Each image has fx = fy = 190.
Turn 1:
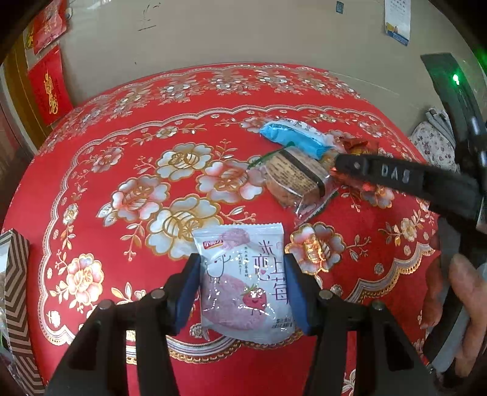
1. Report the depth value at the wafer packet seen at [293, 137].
about 17.6 centimeters
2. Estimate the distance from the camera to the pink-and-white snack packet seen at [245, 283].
about 10.1 centimeters
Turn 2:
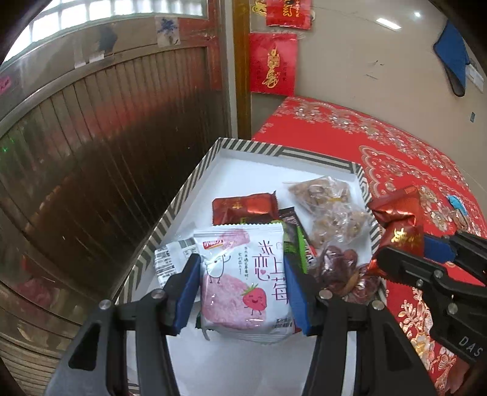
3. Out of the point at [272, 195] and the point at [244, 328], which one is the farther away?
the point at [272, 195]
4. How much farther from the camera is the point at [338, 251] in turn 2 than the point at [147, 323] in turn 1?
7.6 centimeters
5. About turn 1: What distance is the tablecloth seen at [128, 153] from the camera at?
about 19.2 centimeters
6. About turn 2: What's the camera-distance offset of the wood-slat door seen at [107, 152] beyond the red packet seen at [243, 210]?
about 7.4 centimeters
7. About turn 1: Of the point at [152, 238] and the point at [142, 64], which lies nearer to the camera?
the point at [152, 238]
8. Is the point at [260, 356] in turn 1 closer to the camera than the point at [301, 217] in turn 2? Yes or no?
yes
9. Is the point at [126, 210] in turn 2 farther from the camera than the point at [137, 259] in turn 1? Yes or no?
yes
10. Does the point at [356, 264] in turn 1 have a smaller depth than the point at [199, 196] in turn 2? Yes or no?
yes
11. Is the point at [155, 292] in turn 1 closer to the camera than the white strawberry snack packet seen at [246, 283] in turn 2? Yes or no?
yes
